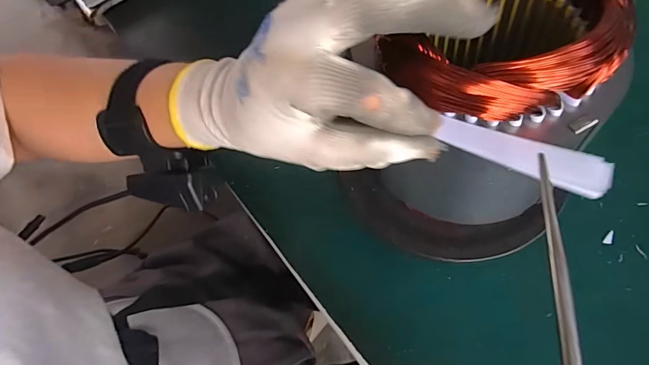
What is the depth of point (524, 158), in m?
0.176
